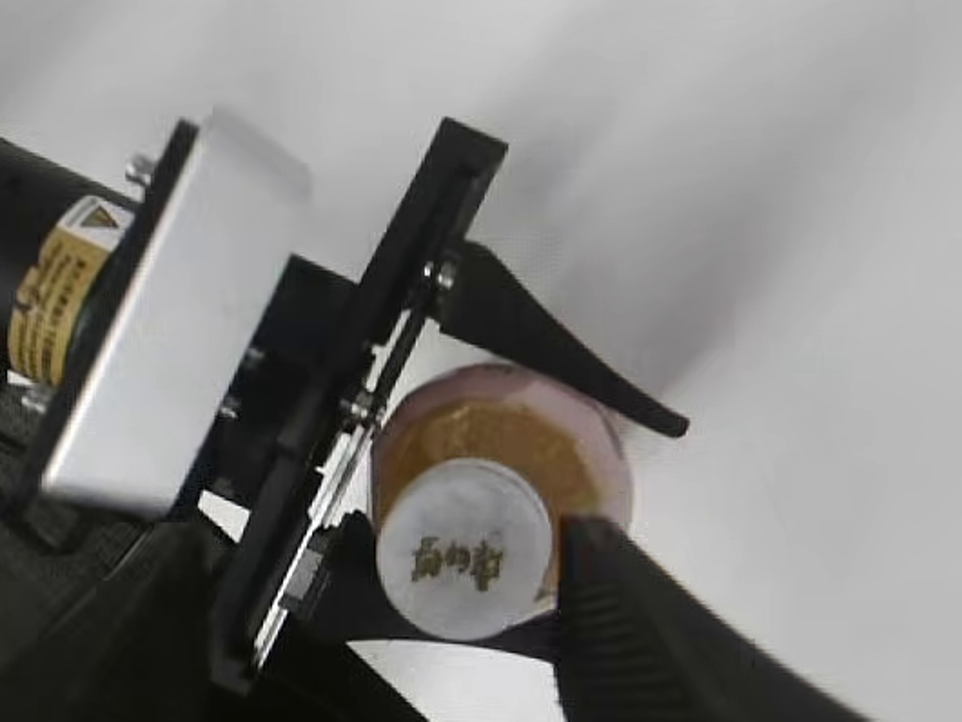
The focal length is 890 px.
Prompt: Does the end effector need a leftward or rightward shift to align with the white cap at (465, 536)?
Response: Right

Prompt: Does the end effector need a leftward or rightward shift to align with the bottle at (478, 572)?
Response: Right

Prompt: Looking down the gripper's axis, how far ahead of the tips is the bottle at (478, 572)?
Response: 26 mm

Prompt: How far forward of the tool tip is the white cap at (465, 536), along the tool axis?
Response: 29 mm

